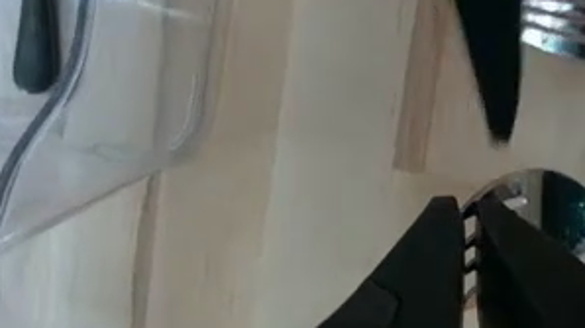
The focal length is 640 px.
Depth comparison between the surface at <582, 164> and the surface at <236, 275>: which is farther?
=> The surface at <236, 275>.
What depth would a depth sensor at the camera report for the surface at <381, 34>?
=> 219 mm.
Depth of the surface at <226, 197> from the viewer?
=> 249 mm.
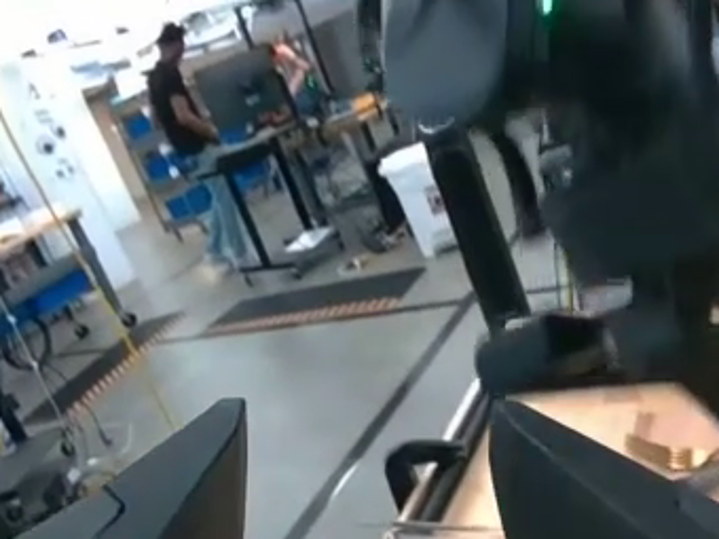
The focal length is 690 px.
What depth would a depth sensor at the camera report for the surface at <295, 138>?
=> 4804 mm.
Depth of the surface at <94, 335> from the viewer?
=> 5039 mm.
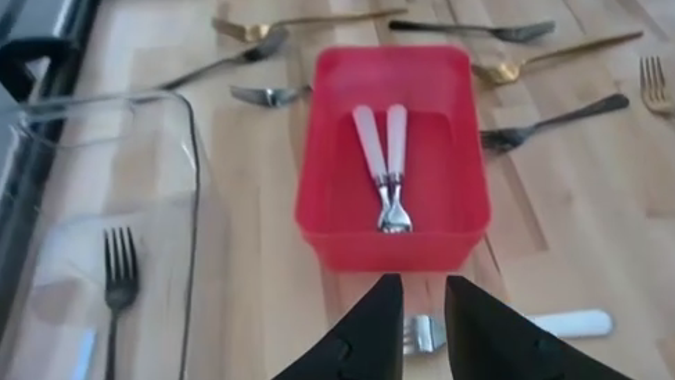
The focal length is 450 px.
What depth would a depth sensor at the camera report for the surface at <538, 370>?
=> 58 mm.
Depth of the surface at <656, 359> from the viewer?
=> 271 mm.
